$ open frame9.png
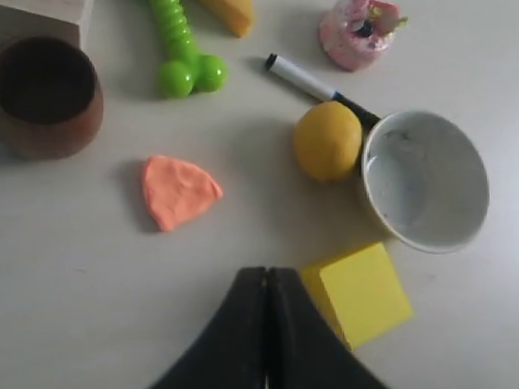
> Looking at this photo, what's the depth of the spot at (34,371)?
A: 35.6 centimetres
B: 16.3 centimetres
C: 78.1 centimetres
A
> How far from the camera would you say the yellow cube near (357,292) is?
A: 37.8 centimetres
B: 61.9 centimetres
A
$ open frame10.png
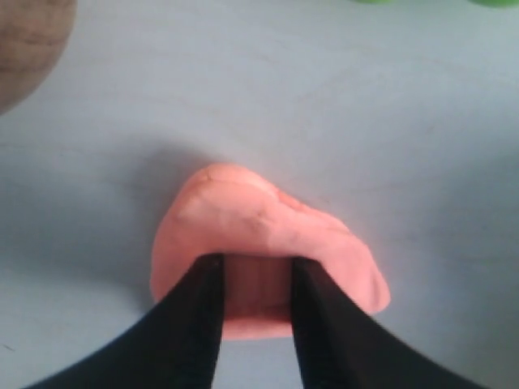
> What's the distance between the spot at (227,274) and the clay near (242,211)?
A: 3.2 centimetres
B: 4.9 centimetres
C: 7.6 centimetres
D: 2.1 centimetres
D
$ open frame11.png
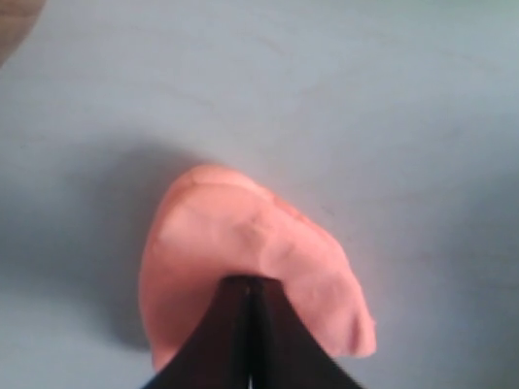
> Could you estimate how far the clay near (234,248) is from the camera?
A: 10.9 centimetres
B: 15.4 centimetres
A
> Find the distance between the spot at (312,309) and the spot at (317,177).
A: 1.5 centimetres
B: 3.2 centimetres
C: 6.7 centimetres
B
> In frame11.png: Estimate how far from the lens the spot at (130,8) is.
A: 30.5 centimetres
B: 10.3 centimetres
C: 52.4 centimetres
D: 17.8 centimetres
B
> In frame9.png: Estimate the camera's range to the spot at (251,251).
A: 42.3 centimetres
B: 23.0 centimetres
A
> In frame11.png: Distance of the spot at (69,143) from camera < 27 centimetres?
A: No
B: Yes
B
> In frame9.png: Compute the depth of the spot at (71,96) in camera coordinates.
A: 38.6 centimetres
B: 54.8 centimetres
A
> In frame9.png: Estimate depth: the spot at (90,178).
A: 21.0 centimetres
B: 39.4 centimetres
B
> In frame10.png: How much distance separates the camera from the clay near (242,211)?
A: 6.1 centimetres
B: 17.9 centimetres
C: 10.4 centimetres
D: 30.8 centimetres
C
